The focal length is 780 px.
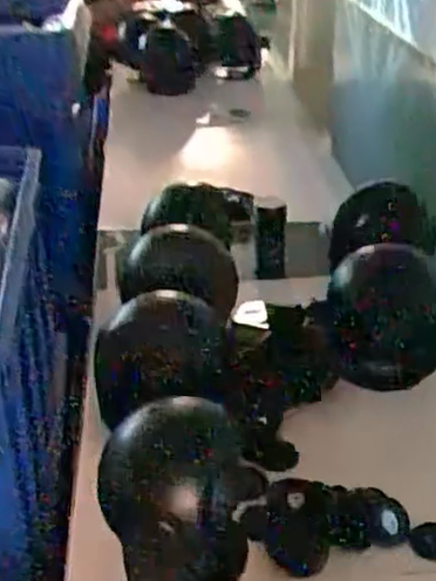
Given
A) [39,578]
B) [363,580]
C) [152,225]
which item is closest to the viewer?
[363,580]

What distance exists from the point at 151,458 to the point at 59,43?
134.8 cm

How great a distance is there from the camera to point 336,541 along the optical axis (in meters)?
0.575

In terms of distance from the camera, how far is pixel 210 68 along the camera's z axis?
5.783ft

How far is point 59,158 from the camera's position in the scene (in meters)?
1.731

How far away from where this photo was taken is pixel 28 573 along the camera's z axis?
2.256 feet

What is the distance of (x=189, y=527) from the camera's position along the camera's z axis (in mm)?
540

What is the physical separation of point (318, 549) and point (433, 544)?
0.288ft

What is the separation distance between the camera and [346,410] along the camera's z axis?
2.373ft

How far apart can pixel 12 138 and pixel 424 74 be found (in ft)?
3.798

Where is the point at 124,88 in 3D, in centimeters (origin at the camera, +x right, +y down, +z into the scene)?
(-20.6, -44.9, 184.3)

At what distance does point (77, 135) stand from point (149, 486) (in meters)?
1.279

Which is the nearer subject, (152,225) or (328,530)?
(328,530)

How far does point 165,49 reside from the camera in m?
1.790

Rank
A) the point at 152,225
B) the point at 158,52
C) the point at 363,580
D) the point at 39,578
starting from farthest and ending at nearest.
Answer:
the point at 158,52 > the point at 152,225 > the point at 39,578 > the point at 363,580

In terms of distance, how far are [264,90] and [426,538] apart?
4.361 ft

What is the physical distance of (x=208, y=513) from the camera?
543mm

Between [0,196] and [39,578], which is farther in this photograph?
[0,196]

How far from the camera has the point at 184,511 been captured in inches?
21.27

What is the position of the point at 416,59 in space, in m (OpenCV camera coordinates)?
(0.559, -0.645, 2.243)

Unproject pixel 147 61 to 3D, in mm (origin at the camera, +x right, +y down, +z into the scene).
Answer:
(-155, -505, 1830)

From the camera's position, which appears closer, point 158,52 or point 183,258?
point 183,258

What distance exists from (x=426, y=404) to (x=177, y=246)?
29.0 cm
